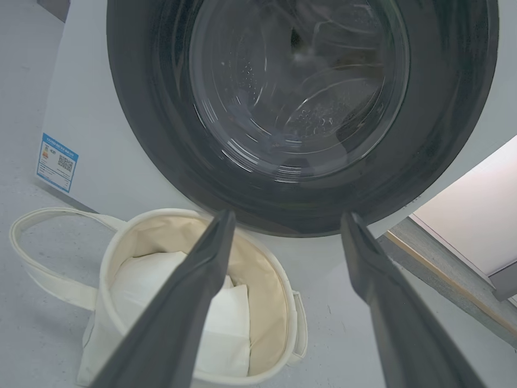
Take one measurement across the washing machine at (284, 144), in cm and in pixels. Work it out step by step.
Actual span ≈ 79.4 cm
Opposite edges: (40, 144), (502, 144)
Span in pixels = 502 - 40 = 462 px
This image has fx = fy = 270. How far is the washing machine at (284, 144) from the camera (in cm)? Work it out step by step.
Depth = focal length × actual span / span in pixels = 270 × 79.4 / 462 = 46.4 cm
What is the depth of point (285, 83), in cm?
41.1
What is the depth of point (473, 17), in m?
0.289
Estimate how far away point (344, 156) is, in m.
0.447
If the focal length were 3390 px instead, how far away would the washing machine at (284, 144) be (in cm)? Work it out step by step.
Depth = focal length × actual span / span in pixels = 3390 × 79.4 / 462 = 582.6 cm
